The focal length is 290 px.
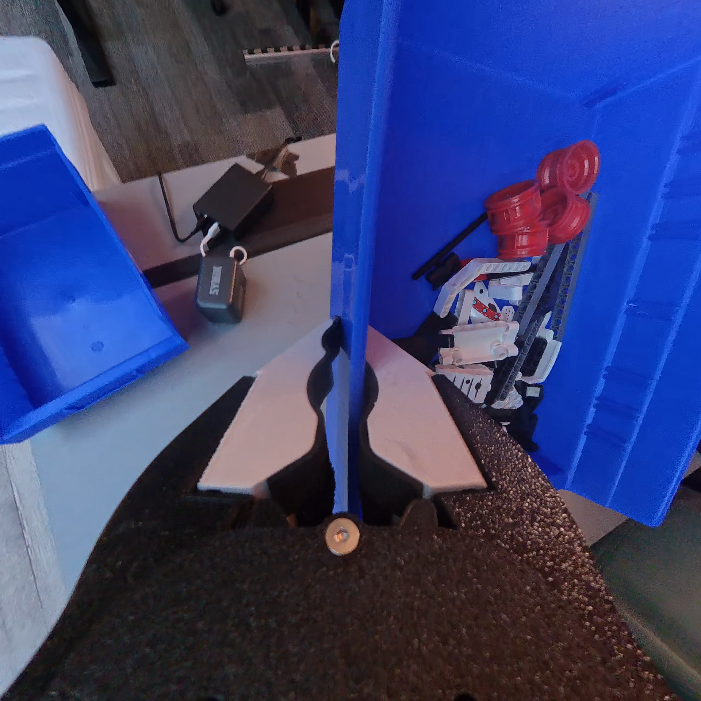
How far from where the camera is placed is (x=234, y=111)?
1.34m

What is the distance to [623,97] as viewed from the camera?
0.18m

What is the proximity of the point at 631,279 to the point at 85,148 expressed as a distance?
1172mm

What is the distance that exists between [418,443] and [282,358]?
0.06 m

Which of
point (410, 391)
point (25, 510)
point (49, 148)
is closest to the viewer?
point (410, 391)

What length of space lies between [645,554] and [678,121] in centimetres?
49.3

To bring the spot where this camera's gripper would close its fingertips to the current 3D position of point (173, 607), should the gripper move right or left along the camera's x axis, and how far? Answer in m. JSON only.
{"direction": "left", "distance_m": 0.026}

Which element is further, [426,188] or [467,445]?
[426,188]

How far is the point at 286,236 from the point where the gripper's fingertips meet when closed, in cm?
36.6

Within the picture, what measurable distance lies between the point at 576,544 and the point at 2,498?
1.48 m

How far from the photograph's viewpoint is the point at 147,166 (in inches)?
47.80

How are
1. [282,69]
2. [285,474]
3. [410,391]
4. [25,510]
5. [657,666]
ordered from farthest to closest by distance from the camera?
1. [282,69]
2. [25,510]
3. [657,666]
4. [410,391]
5. [285,474]

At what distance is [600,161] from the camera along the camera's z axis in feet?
0.65

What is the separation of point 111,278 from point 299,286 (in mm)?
258

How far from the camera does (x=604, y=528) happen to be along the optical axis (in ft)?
1.38

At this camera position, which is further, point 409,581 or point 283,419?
point 283,419

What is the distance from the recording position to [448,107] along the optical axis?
0.558ft

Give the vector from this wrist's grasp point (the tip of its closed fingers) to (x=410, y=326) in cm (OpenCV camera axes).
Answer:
(4.1, -0.2, 4.7)

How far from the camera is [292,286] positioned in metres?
0.45

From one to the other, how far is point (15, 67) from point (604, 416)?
4.564 ft

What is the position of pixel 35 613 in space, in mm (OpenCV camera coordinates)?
(-916, 765, 854)

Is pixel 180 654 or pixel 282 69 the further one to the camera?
pixel 282 69

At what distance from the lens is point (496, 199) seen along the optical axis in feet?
0.61

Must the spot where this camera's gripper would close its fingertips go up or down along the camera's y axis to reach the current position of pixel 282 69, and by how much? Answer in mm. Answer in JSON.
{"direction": "up", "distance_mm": 1367}

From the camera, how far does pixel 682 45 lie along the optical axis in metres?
0.15

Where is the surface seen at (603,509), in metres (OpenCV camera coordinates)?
(0.367, 0.230, 0.426)

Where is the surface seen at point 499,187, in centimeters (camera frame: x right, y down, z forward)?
(9.7, -10.6, 19.1)
